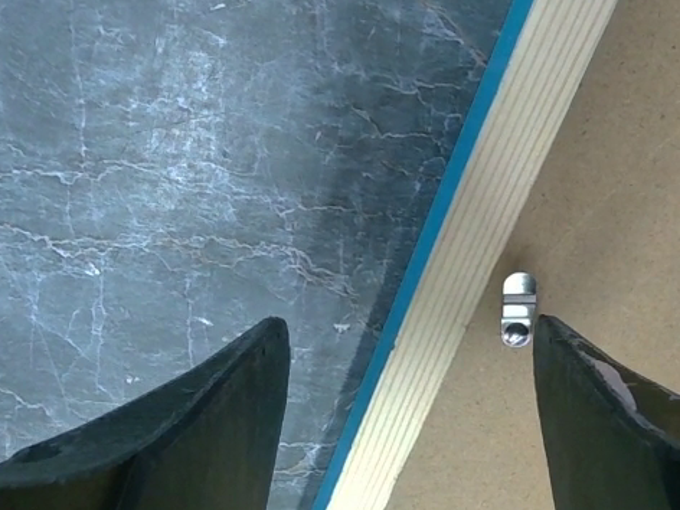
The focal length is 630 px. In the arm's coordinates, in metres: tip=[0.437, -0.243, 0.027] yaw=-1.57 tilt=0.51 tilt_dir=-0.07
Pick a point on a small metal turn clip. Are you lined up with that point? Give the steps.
Small metal turn clip: at (517, 310)
Where the gripper would land: (408, 330)
Error right in the image ≈ 0.027 m
Error up in the image ≈ 0.004 m
Image right, in the arm's axes = (cos(yaw), sin(yaw)) = (cos(-1.57), sin(-1.57)) = (0.001, -1.000)
Image up, in the arm's axes = (-sin(yaw), cos(yaw)) = (1.000, 0.001)
Move = error right × image right + error up × image up = 0.027 × (0.001, -1.000) + 0.004 × (1.000, 0.001) = (0.004, -0.027) m
New position = tip + move = (0.437, -0.243) + (0.004, -0.027) = (0.441, -0.270) m
Length of the move = √(0.004² + (-0.027)²) = 0.027 m
Lined up (within 0.02 m)? 0.027 ≥ 0.02, so no
